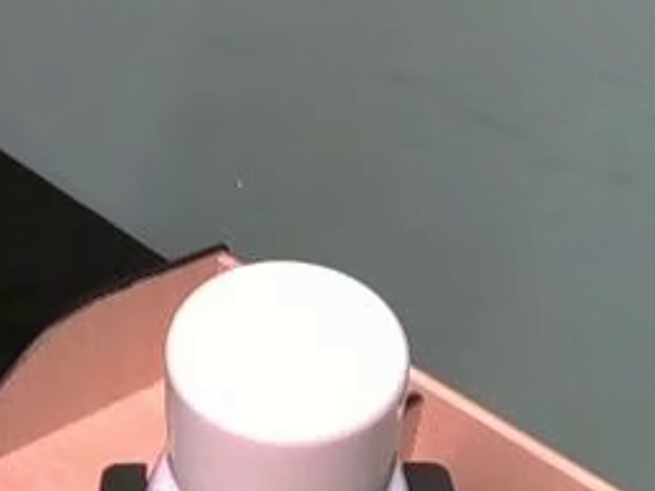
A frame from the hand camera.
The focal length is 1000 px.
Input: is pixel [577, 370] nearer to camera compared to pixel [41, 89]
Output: yes
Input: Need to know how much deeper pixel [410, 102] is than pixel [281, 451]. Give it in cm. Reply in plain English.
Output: Close to 38.9 cm.
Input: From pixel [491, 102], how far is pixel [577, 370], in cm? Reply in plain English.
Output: They're about 13.6 cm apart.
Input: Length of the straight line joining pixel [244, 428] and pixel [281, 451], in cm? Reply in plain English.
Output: Somewhere around 0.6 cm.
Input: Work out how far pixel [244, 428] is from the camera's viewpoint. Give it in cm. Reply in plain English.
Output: The depth is 12.6 cm.
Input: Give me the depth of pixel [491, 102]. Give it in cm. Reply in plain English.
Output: Estimated at 48.5 cm.
